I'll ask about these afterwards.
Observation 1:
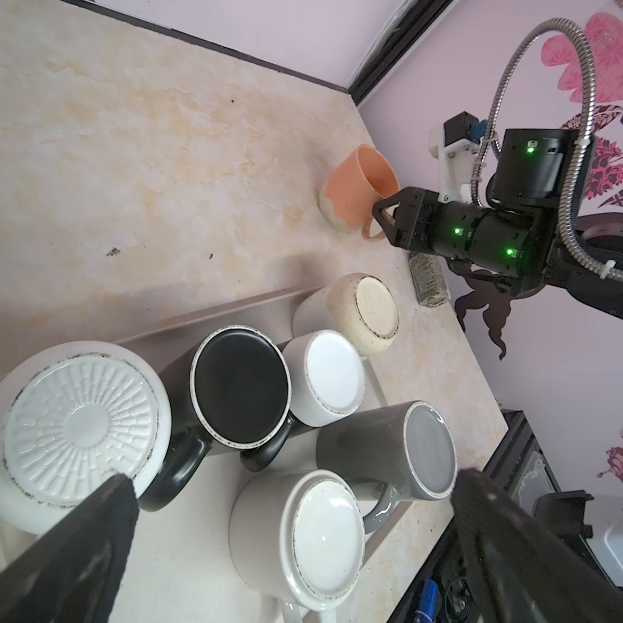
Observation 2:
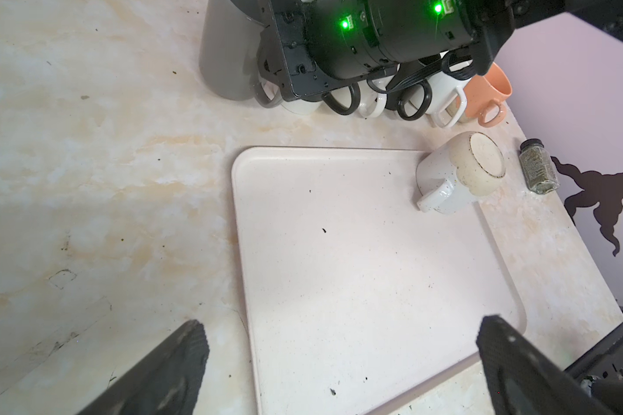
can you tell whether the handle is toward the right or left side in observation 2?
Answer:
right
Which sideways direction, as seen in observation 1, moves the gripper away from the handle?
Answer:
right
